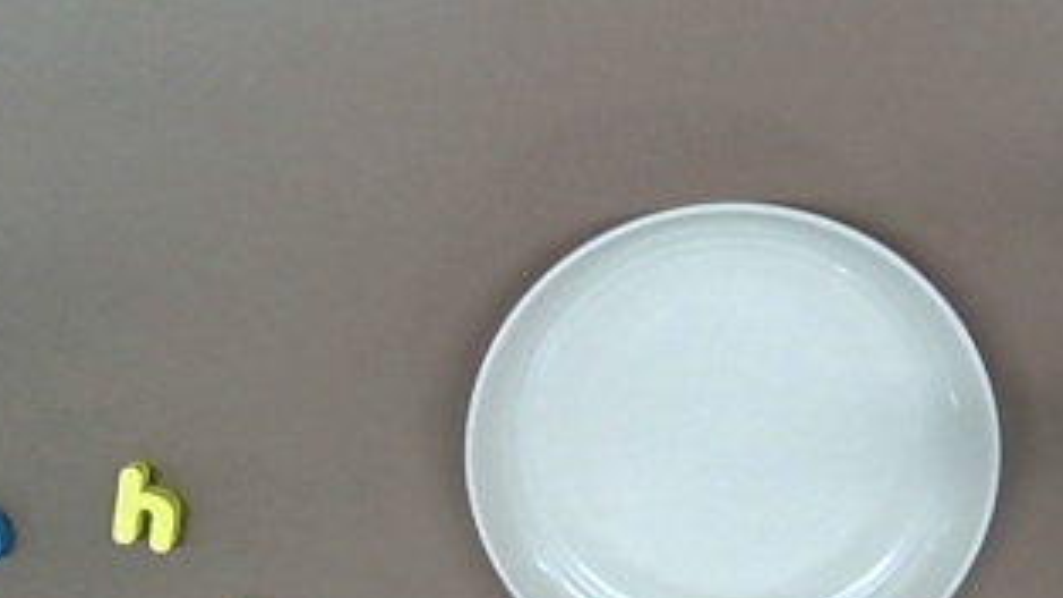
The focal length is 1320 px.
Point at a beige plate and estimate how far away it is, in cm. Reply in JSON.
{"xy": [731, 450], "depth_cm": 50.7}
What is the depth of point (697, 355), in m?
0.497
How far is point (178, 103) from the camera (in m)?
0.476
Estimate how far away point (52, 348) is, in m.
0.503
